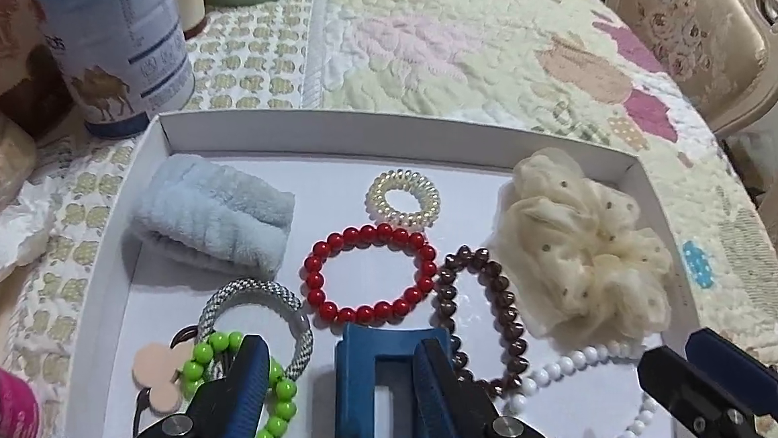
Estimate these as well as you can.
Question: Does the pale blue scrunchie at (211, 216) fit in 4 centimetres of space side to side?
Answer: No

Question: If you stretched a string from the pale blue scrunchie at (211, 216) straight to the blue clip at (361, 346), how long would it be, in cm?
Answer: 9

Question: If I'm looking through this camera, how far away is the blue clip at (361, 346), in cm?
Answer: 17

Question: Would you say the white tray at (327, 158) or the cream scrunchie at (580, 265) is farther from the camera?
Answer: white tray

